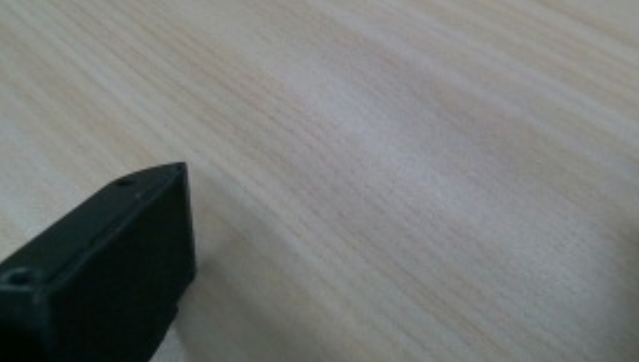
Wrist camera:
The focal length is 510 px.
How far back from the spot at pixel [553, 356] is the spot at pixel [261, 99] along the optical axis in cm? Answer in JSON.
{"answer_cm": 2.8}
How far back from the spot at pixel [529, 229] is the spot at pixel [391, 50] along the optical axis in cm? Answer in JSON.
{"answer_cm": 2.0}
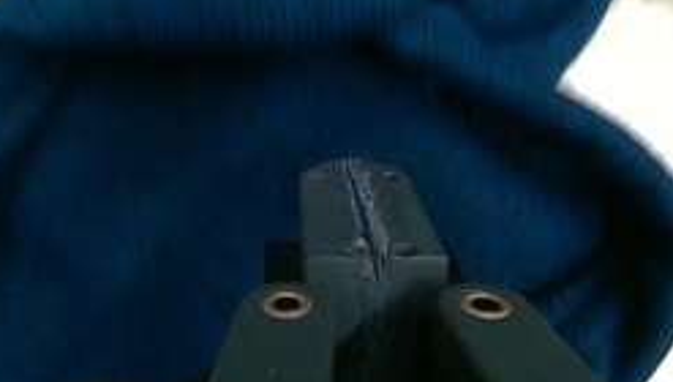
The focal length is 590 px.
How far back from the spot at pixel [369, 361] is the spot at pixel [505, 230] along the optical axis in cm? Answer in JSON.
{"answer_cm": 9.0}
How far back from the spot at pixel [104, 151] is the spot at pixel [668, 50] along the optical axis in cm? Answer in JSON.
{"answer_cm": 4.7}
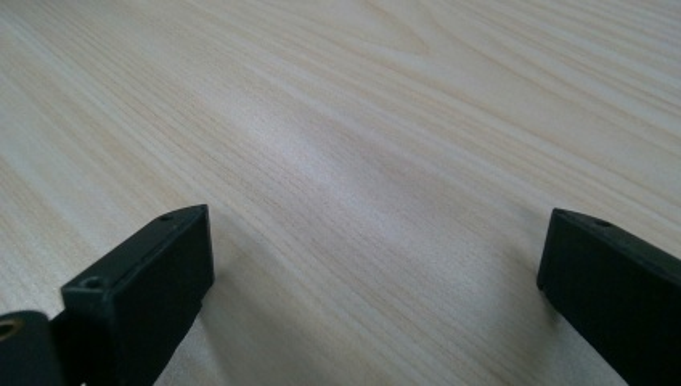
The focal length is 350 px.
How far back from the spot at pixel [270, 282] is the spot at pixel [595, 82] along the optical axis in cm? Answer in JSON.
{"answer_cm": 3.4}
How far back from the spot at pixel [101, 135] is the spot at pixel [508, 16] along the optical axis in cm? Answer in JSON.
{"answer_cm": 2.8}
